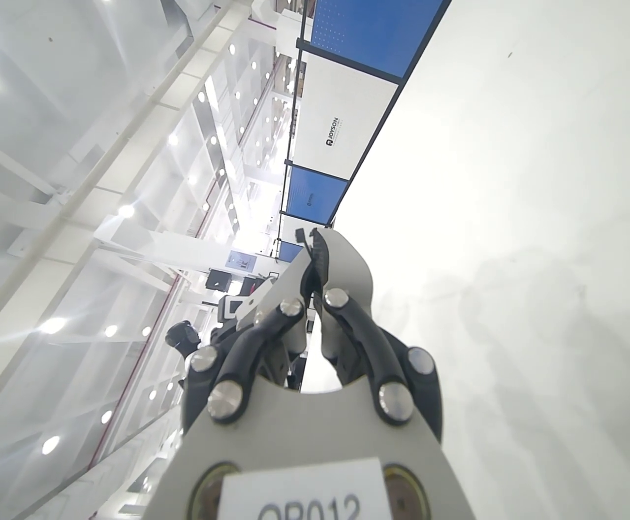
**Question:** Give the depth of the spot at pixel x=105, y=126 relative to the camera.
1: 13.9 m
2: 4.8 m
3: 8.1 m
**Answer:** 2

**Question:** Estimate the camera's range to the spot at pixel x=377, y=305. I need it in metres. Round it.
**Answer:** 0.3 m

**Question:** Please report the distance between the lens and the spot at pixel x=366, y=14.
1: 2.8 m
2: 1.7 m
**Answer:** 2

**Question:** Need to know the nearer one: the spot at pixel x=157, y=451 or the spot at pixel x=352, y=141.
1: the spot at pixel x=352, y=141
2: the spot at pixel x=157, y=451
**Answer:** 1

